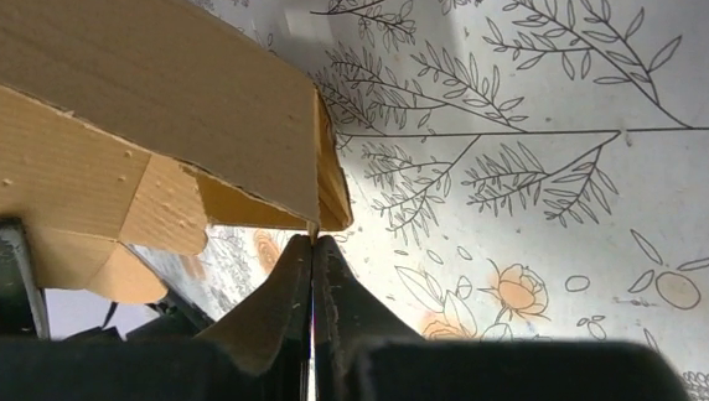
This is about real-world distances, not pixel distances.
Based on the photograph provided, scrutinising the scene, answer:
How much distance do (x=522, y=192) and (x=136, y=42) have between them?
0.353 feet

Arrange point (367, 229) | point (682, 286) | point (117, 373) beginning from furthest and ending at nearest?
point (367, 229) > point (682, 286) > point (117, 373)

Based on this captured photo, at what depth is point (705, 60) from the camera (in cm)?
10.4

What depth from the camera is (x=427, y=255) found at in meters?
0.197

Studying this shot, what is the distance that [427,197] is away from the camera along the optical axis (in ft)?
0.605

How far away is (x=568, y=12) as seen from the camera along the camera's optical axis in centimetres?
12.0

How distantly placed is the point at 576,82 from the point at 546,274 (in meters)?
0.057

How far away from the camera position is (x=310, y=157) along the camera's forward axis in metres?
0.147

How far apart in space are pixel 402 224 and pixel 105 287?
0.184 meters

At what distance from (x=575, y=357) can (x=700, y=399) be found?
4.98 inches

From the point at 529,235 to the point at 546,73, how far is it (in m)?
0.047

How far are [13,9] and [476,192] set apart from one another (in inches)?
5.07

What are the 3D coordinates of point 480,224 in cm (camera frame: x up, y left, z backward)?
(-0.7, -3.8, -16.9)

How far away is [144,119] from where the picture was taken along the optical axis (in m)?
0.115

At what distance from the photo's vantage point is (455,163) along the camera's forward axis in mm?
167

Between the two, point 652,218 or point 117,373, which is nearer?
point 117,373

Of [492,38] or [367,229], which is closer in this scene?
[492,38]

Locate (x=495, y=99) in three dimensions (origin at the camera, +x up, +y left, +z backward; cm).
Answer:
(2.7, -3.7, -14.6)

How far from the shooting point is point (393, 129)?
0.603 feet

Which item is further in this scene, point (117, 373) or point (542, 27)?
point (542, 27)

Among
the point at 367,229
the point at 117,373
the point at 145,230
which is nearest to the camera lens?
the point at 117,373

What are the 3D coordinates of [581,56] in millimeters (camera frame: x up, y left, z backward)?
(32, -51, -122)

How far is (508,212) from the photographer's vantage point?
0.518 ft
